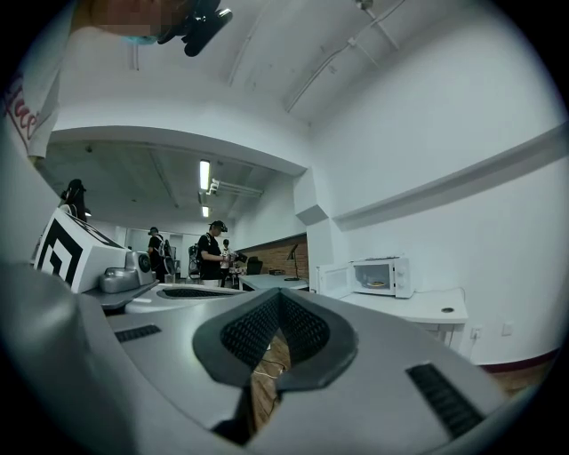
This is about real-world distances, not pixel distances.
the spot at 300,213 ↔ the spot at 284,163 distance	0.64 m
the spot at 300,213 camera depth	1.66 m
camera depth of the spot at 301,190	1.67 m
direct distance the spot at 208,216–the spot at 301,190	5.21 m
